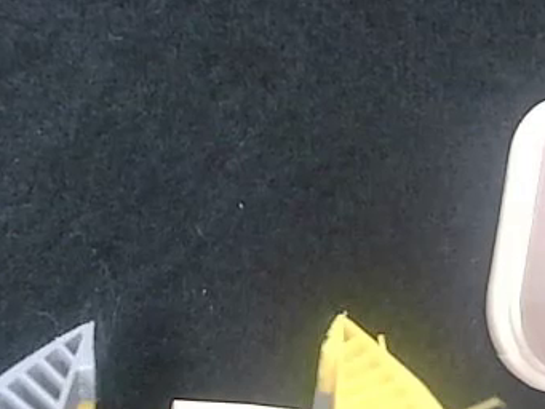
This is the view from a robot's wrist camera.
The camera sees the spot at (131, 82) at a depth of 16.0 cm.
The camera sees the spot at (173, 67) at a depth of 16.3 cm.
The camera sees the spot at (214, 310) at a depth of 15.6 cm.
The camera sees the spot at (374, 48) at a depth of 18.1 cm.
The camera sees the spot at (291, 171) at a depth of 16.8 cm.
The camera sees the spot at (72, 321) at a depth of 14.6 cm.
